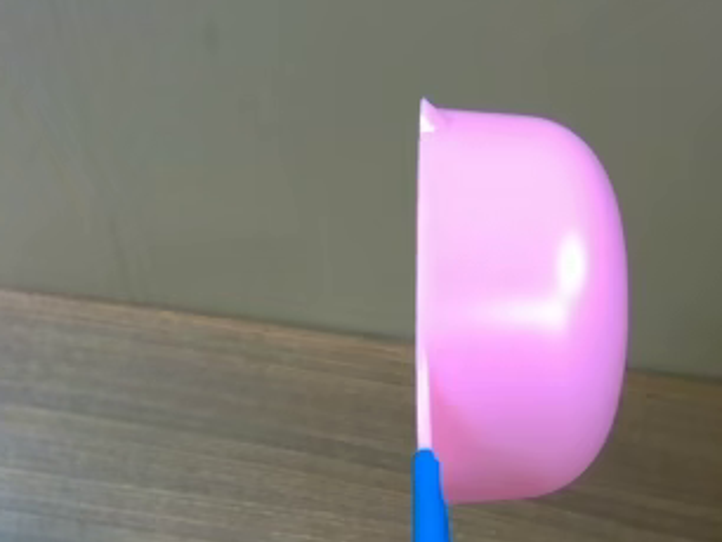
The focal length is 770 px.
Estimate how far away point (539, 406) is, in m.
0.113
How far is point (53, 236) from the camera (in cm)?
49.5
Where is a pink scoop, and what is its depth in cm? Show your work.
Pixel: (517, 217)
Opposite edges: (418, 301), (626, 301)
Size in the image = 626 - 418 = 208 px
True size ≈ 3.1 cm
Distance from the camera = focal length × true size / size in the image = 770 × 3.1 / 208 = 11.5 cm
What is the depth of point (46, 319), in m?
0.513
